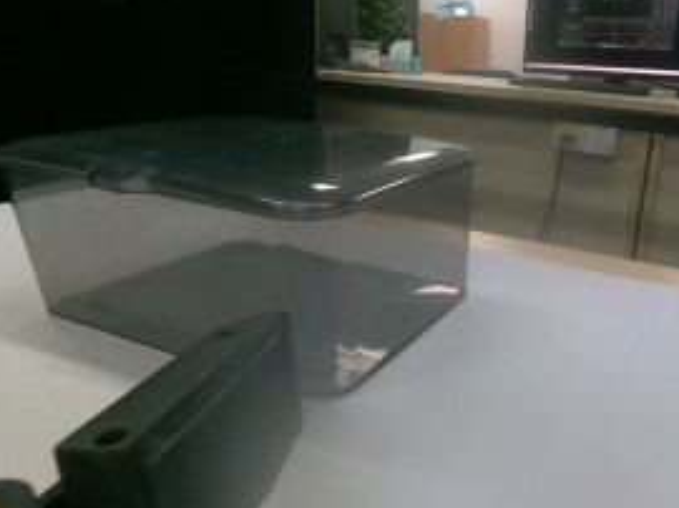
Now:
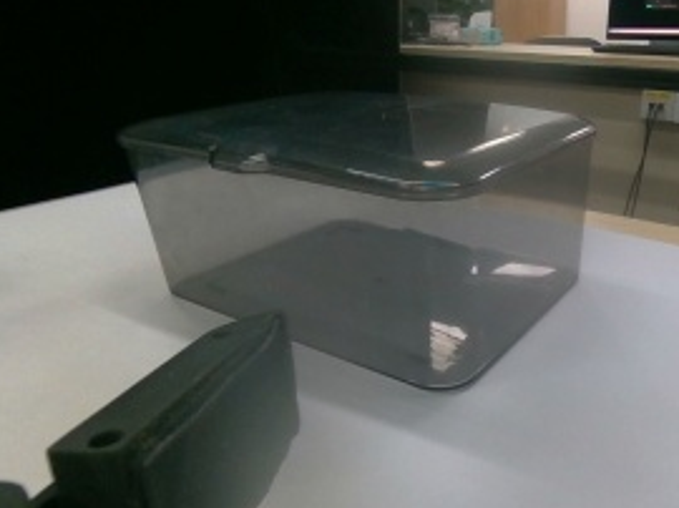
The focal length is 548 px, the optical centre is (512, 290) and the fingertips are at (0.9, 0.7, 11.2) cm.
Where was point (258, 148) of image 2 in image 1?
[139, 169]
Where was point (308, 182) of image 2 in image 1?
[189, 202]
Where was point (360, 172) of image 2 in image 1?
[238, 193]
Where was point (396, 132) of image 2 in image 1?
[281, 156]
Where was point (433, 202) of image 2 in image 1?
[308, 221]
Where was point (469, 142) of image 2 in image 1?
[349, 165]
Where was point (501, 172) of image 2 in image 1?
[377, 194]
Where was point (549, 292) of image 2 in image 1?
[434, 306]
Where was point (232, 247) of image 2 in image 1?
[115, 265]
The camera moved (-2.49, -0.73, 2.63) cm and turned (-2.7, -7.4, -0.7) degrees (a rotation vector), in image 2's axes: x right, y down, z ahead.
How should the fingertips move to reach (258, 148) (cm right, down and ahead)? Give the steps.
Same point in image 1: (139, 169)
Lens distortion: small
Without the rotation = (139, 169) rotated by (2.7, 7.4, 0.7) degrees = (233, 148)
Disparity in x = 233 - 258 = -25 px
Pixels from centre = 233 - 512 = -279 px
Depth = (focal length × move right - pixels from centre × move ahead) / disparity = (548 × (-2.49) - (-279) × 2.63) / (-25) = (-1364.52 - (-733.77)) / (-25) = -630.75 / (-25) = 25.2 cm
Right of the camera = (x - centre x) × depth / focal length = (258 - 512) × 25.2 / 548 = -11.7 cm
Down from the camera = (y - centre y) × depth / focal length = (148 - 290) × 25.2 / 548 = -6.5 cm
Offset = (right, down, depth) - fingertips = (-11.7, -6.5, 25.2) - (0.9, 0.7, 11.2) = (-12.6, -7.2, 14.0) cm
Would the fingertips close on that exact spot? no
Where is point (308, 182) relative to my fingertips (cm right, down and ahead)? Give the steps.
Same point in image 1: (189, 202)
Lens distortion: small
Without the rotation = (189, 202) rotated by (2.7, 7.4, 0.7) degrees = (277, 178)
Disparity in x = 277 - 308 = -31 px
Pixels from centre = 277 - 512 = -235 px
Depth = (focal length × move right - pixels from centre × move ahead) / disparity = (548 × (-2.49) - (-235) × 2.63) / (-31) = (-1364.52 - (-618.05)) / (-31) = -746.47 / (-31) = 24.1 cm
Right of the camera = (x - centre x) × depth / focal length = (308 - 512) × 24.1 / 548 = -9.0 cm
Down from the camera = (y - centre y) × depth / focal length = (182 - 290) × 24.1 / 548 = -4.7 cm
Offset = (right, down, depth) - fingertips = (-9.0, -4.7, 24.1) - (0.9, 0.7, 11.2) = (-9.9, -5.4, 12.9) cm
Would the fingertips close on that exact spot? no
